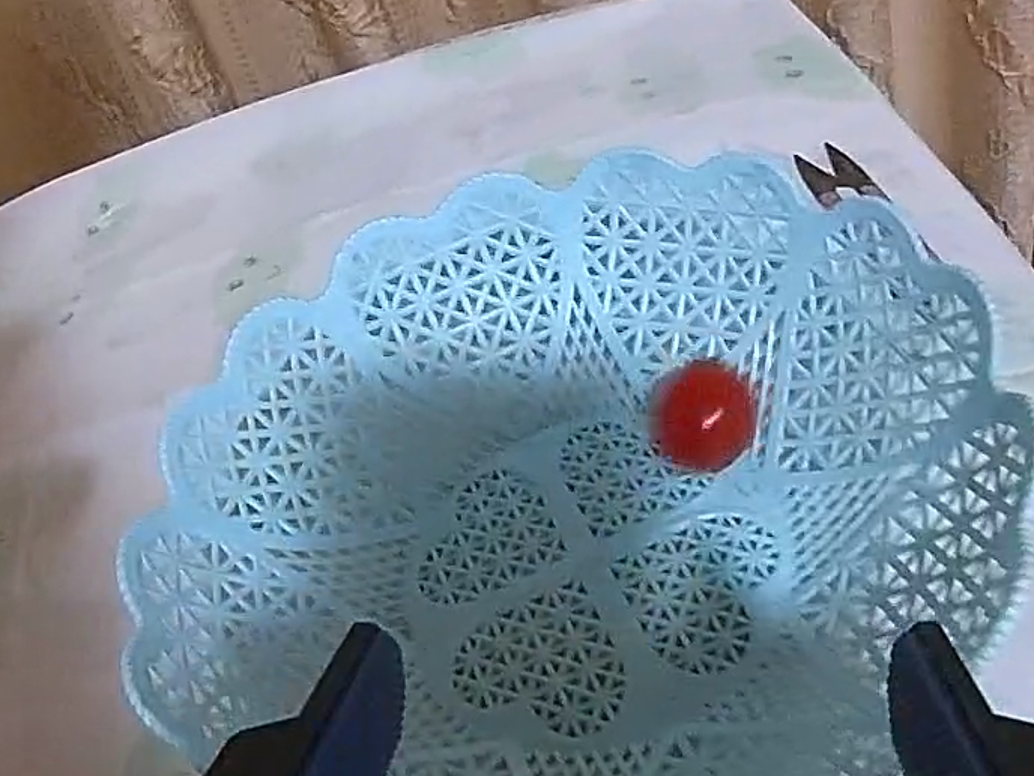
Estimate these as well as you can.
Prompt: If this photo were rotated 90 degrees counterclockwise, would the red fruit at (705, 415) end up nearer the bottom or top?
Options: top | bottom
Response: top

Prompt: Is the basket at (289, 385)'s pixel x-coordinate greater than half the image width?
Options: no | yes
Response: no

